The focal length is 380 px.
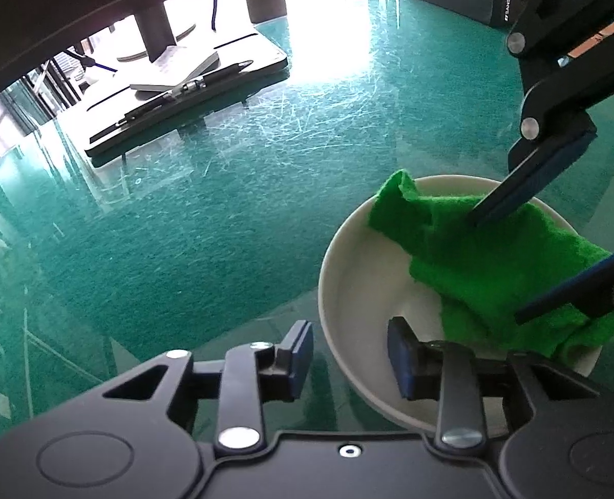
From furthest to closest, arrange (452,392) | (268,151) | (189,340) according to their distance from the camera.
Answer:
(268,151) > (189,340) > (452,392)

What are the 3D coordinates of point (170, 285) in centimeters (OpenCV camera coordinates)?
(-7.9, 2.1, 21.0)

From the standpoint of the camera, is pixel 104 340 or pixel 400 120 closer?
pixel 104 340

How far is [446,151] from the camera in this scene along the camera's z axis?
0.240 metres

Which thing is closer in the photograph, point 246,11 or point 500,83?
point 500,83

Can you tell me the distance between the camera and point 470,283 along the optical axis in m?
0.142

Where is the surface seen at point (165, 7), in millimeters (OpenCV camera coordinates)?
(-164, -260, 338)

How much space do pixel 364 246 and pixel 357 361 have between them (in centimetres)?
4.9

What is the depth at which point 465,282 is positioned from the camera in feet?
0.469

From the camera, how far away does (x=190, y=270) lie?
214 millimetres

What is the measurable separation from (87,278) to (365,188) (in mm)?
191

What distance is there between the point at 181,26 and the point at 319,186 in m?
0.474

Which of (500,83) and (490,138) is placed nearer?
(490,138)

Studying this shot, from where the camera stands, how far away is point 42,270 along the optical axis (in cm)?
23.7

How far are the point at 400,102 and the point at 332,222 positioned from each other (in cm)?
13.3

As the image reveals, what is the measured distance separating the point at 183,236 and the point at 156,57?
27.7 centimetres

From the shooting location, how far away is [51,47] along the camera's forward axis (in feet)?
0.724

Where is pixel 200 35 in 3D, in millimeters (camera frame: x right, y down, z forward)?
(-142, -268, 420)

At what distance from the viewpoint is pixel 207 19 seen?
0.524m

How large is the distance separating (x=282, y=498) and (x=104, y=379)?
172mm

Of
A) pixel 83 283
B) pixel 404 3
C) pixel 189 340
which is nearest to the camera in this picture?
pixel 189 340

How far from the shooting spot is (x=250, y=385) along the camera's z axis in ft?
0.262

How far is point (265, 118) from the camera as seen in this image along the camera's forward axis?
29.4 cm
